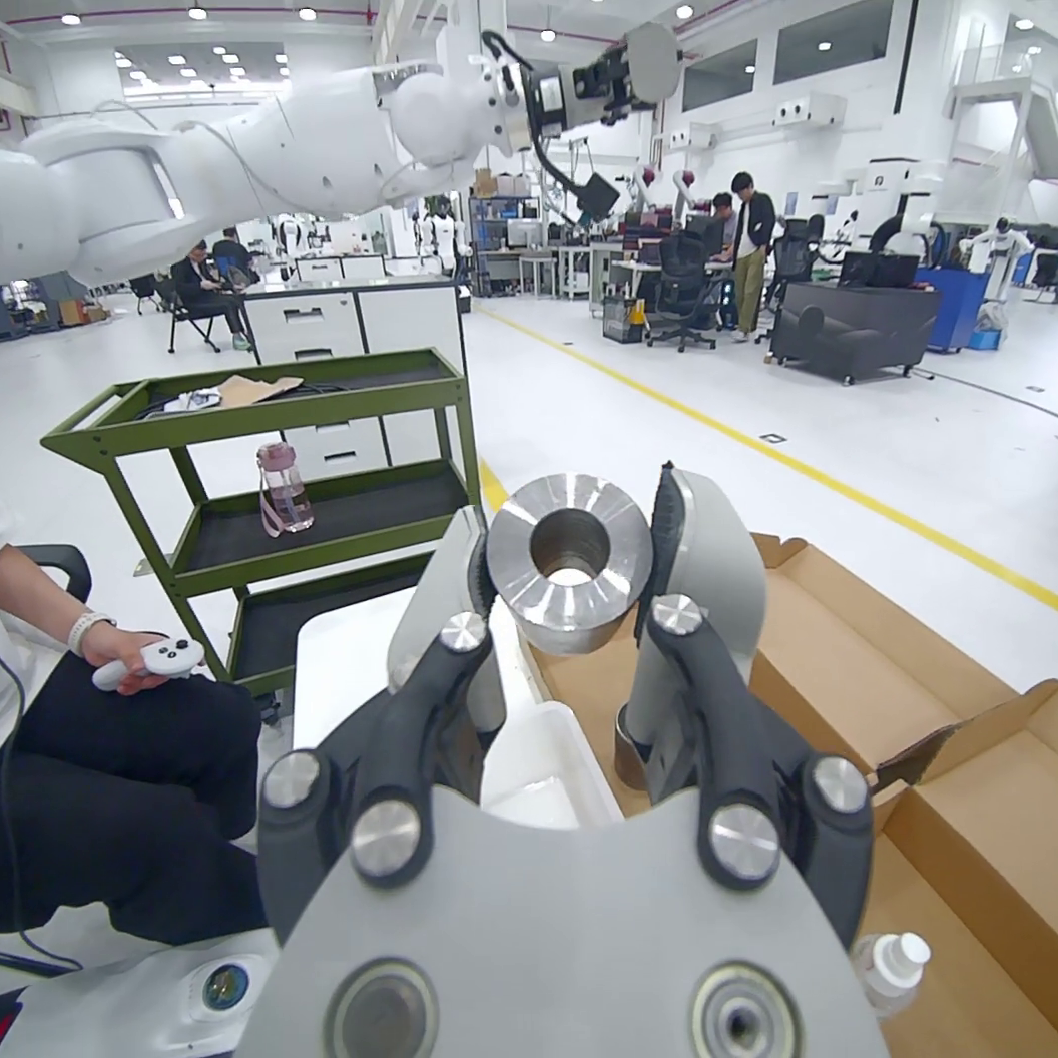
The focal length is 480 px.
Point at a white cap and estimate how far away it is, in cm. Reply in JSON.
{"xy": [899, 957], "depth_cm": 22.3}
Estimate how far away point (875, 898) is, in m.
0.346
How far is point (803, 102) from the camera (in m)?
5.101
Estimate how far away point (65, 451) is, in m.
0.706
